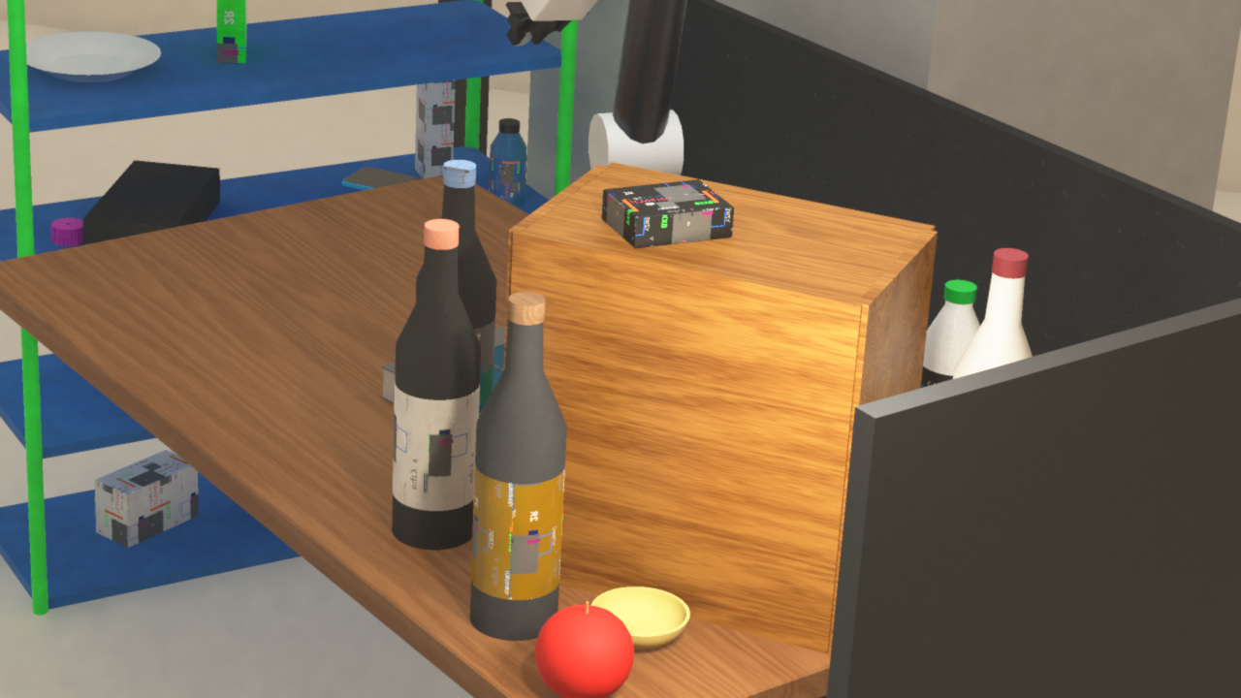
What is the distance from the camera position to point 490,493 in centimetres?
221.8

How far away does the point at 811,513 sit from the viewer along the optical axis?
2230 millimetres

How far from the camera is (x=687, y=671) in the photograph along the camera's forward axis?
223.5 cm

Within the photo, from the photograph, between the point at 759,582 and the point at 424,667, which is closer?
the point at 759,582

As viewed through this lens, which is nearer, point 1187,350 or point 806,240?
point 1187,350

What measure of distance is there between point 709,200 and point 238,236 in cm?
96.3

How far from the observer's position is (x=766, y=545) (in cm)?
225.9

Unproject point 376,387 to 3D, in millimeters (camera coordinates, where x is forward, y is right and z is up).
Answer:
(2718, -250, -39)

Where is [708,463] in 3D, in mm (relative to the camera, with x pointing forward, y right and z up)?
(2253, 74, -97)

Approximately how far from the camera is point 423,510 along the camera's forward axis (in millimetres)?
2391

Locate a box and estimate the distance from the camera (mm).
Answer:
(667,213), 2230 mm

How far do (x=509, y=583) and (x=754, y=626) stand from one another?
220 mm

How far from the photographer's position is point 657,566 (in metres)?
2.311

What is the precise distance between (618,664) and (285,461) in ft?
1.752

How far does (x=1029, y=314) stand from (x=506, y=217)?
63.3cm

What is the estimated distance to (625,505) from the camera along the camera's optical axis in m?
2.302

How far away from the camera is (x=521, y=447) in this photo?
219.1 cm

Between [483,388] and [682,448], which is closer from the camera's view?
[682,448]

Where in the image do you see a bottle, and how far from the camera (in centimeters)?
(435, 405), 234.7 centimeters
